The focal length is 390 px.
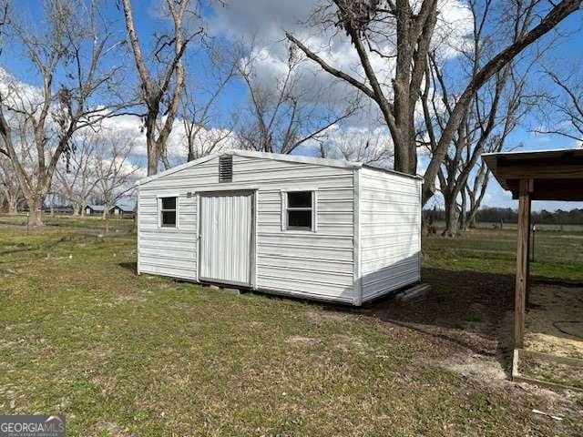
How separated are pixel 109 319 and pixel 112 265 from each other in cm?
640

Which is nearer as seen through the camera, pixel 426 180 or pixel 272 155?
pixel 272 155

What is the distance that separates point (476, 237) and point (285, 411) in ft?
80.3

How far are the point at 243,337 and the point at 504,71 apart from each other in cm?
1934

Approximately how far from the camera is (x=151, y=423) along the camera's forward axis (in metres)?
3.01

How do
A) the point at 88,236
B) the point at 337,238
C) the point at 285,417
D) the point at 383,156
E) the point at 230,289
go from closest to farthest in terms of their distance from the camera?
the point at 285,417 → the point at 337,238 → the point at 230,289 → the point at 88,236 → the point at 383,156

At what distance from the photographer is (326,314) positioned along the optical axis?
6.44 metres

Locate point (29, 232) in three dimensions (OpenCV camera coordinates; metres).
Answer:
(-15.53, 0.84, 23.28)

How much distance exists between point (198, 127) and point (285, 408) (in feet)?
90.2

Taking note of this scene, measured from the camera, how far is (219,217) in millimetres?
8484

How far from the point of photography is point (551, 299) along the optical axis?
24.3 ft

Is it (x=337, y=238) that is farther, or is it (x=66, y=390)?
(x=337, y=238)

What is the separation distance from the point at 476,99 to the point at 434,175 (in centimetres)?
1473

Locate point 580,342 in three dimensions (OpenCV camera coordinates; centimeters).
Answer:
(362, 155, 491)

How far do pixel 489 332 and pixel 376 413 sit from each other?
3.10 metres

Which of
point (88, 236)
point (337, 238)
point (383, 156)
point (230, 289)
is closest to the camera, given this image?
point (337, 238)

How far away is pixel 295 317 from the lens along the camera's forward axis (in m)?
6.24

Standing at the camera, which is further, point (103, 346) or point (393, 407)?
point (103, 346)

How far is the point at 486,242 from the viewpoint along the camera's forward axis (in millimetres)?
20344

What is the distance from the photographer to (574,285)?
8.73 m

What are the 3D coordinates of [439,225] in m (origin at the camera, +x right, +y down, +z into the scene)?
(14.64, 0.68, 38.81)

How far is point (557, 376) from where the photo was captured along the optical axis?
3.92 m

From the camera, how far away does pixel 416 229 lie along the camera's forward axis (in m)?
9.02
